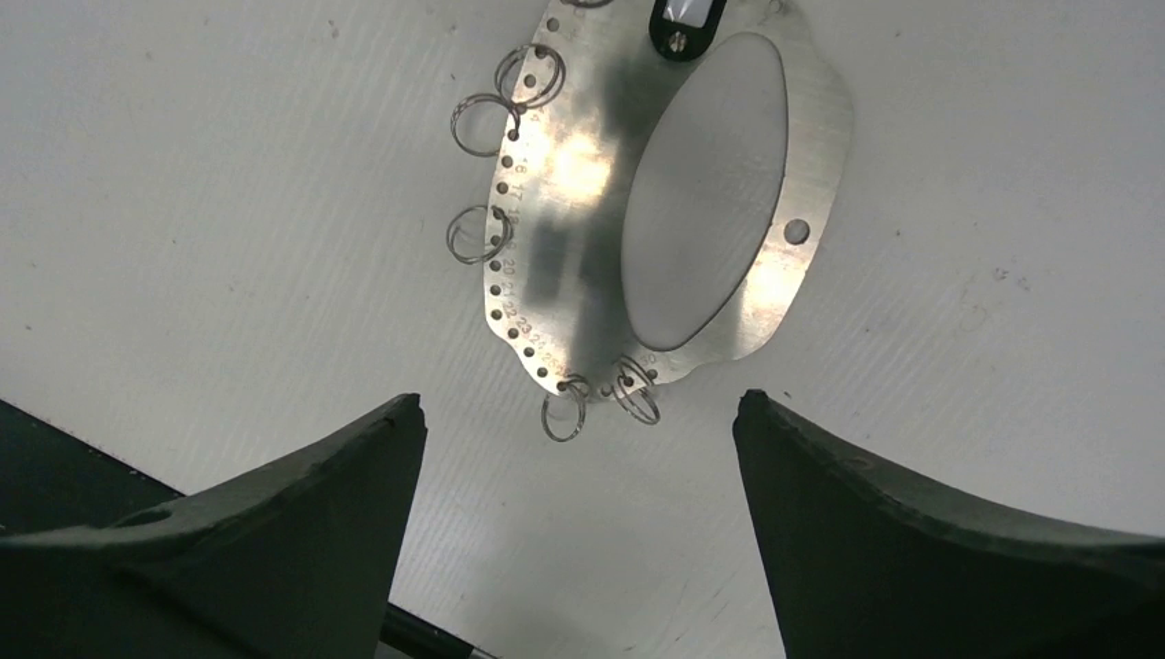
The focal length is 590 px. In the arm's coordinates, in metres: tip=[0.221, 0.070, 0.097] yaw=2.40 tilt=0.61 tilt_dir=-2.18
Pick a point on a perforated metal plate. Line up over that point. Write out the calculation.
Perforated metal plate: pixel (555, 312)
Going straight down, the gripper lands at: (601, 319)
Gap right in the picture ≈ -0.018 m
Gap up in the picture ≈ 0.002 m
Picture right, in the arm's axes = (cos(yaw), sin(yaw)) = (cos(2.40), sin(2.40)) = (-0.737, 0.675)
Picture up, in the arm's axes = (-sin(yaw), cos(yaw)) = (-0.675, -0.737)
Move = gap right × picture right + gap up × picture up = -0.018 × (-0.737, 0.675) + 0.002 × (-0.675, -0.737) = (0.012, -0.014) m
Goal = tip + move = (0.221, 0.070) + (0.012, -0.014) = (0.233, 0.056) m
Distance to move = √(0.012² + (-0.014)²) = 0.018 m
Lined up already (within 0.02 m)? 0.018 < 0.02, so yes
